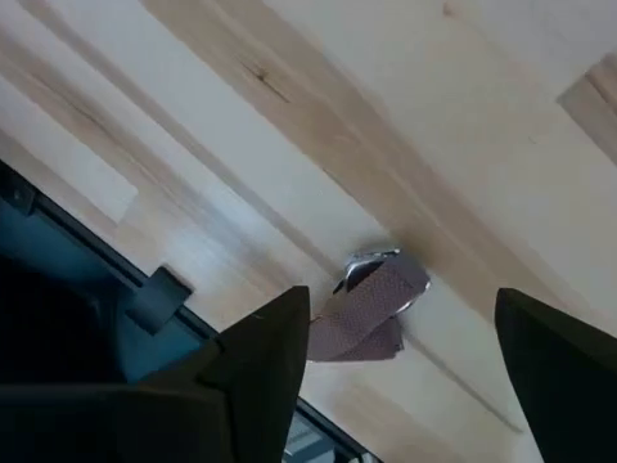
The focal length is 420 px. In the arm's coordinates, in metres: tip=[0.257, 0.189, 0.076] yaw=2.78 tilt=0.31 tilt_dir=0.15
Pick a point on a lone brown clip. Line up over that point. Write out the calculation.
Lone brown clip: pixel (370, 302)
Spot straight below the gripper: (442, 183)
Gap right in the picture ≈ -0.026 m
Gap up in the picture ≈ -0.055 m
Picture right, in the arm's axes = (cos(yaw), sin(yaw)) = (cos(2.78), sin(2.78)) = (-0.935, 0.354)
Picture up, in the arm's axes = (-sin(yaw), cos(yaw)) = (-0.354, -0.935)
Move = gap right × picture right + gap up × picture up = -0.026 × (-0.935, 0.354) + (-0.055) × (-0.354, -0.935) = (0.044, 0.042) m
Goal = tip + move = (0.257, 0.189) + (0.044, 0.042) = (0.301, 0.231) m
Length of the move = √(0.044² + 0.042²) = 0.061 m
Lined up before moving (within 0.02 m)? 0.061 ≥ 0.02, so no
